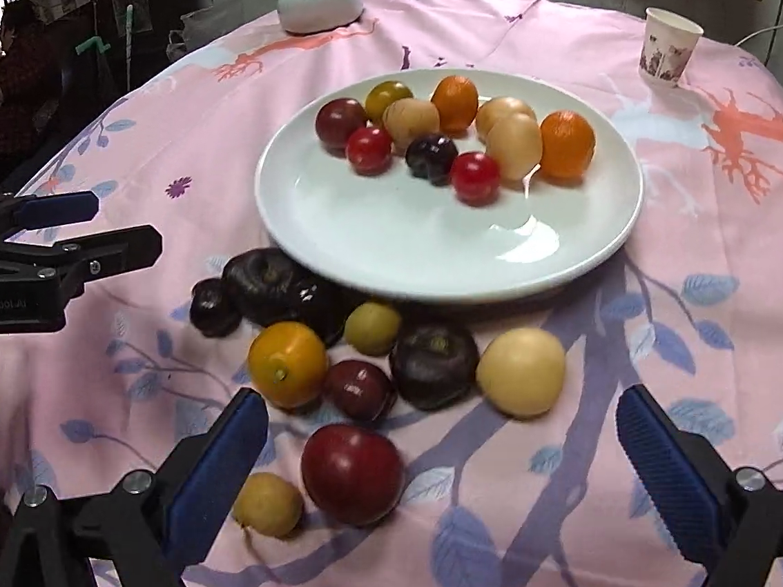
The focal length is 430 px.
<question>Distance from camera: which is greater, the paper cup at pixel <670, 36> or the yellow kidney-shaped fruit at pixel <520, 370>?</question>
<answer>the paper cup</answer>
